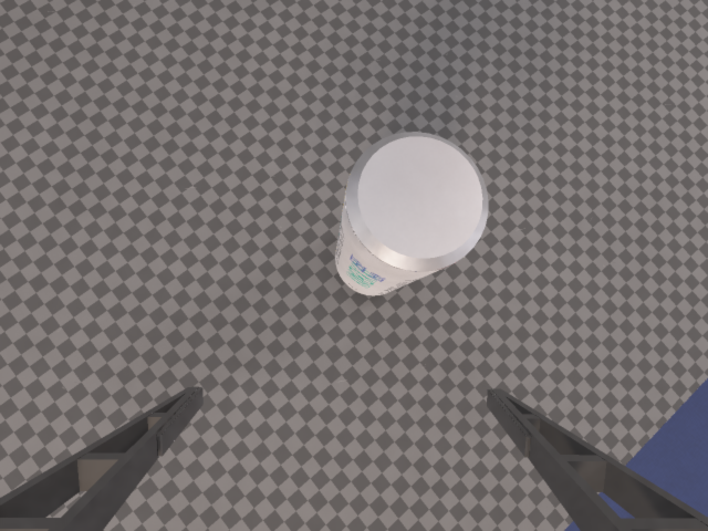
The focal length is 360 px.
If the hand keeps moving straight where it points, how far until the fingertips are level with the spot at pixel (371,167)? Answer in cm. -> About 0.9 cm
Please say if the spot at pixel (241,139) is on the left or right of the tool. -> Left
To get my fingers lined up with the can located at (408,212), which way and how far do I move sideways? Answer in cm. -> Right: 2.2 cm
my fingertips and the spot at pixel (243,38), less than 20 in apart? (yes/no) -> Yes
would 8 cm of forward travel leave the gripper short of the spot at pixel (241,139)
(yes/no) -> Yes
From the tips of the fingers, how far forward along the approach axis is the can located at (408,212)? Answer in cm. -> About 0.6 cm
